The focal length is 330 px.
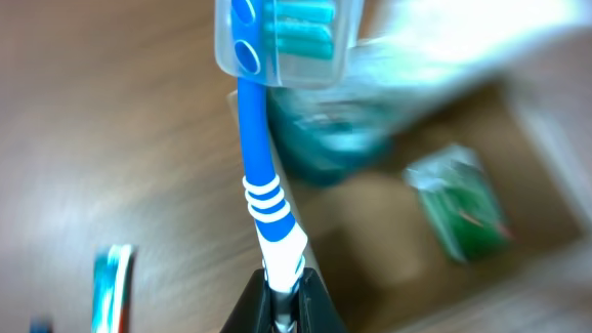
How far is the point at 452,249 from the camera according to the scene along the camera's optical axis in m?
0.308

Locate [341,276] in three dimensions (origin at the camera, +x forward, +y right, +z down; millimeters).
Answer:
(301, 41, 99)

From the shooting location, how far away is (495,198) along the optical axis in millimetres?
318

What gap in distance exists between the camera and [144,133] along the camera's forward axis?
0.316 m

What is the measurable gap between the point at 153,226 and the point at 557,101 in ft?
1.357

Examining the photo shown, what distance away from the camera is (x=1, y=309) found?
28.4 cm

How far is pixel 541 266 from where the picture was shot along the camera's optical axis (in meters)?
0.309

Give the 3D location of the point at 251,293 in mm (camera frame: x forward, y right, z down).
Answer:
(76, -10, 29)

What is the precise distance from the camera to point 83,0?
0.338 meters

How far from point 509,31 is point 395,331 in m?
0.321

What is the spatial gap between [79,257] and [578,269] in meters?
0.457

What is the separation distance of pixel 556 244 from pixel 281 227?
0.343 metres

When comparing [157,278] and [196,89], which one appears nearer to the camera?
[157,278]

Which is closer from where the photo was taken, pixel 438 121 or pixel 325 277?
pixel 325 277

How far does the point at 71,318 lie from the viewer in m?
0.285

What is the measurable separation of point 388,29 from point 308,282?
1.073 feet

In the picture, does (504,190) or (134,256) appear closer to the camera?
(134,256)

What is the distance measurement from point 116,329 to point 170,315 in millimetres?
46

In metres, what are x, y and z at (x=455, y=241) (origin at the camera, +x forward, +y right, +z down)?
(0.308, 0.146, 0.069)

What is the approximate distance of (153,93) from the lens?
0.323m

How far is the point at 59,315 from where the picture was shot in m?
0.285
